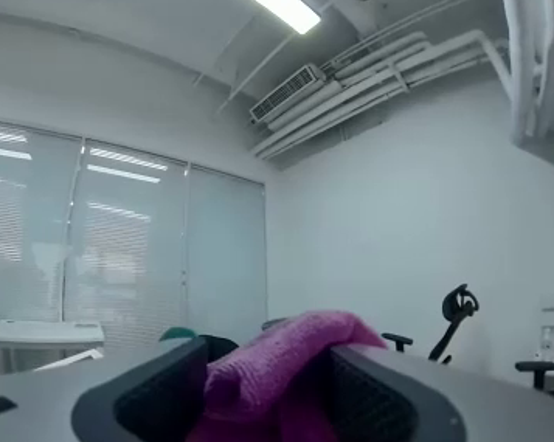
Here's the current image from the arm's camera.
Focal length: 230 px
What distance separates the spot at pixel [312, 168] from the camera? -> From the viewpoint of this photo, the spot at pixel [312, 168] is 276.8 centimeters away.
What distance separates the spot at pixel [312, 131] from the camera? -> From the viewpoint of this photo, the spot at pixel [312, 131] is 247.6 centimeters away.
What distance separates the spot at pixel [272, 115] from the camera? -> From the viewpoint of this photo, the spot at pixel [272, 115] is 242.5 centimeters away.
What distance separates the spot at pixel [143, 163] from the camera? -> From the viewpoint of this photo, the spot at pixel [143, 163] is 209.1 centimeters away.
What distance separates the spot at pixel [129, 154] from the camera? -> From the viewpoint of this photo, the spot at pixel [129, 154] is 200.0 centimeters away.
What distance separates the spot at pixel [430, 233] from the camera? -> From the viewpoint of this photo, the spot at pixel [430, 233] is 174.9 centimeters away.
